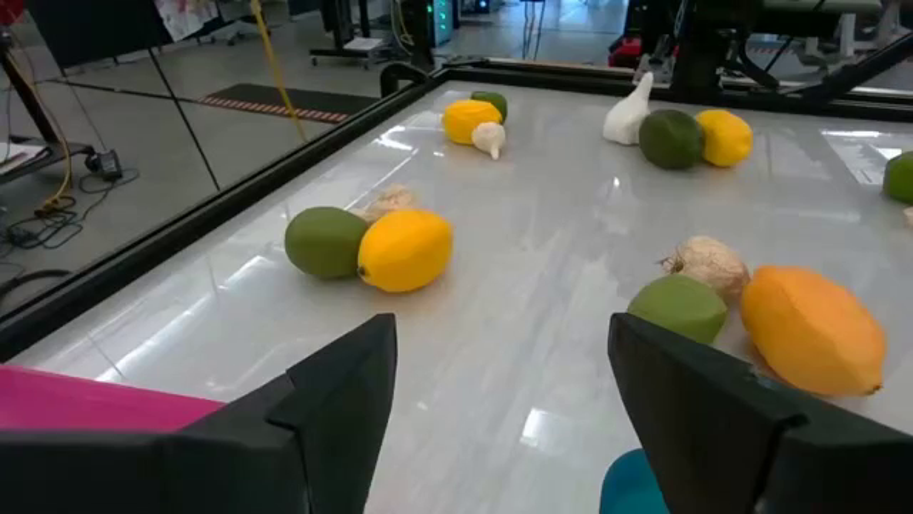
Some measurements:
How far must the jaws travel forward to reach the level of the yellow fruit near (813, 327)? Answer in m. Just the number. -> 0.097
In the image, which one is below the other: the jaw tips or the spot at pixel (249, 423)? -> The spot at pixel (249, 423)
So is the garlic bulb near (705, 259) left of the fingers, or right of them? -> right
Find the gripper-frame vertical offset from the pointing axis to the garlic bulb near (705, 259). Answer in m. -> 0.037 down
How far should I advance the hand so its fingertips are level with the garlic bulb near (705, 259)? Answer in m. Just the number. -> 0.164
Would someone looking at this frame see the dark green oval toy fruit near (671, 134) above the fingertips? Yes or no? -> Yes
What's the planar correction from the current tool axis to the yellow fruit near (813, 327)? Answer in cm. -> 15.7 right; 4.8 down
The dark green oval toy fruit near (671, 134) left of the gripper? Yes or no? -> No
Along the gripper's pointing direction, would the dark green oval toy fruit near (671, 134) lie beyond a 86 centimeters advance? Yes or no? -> No
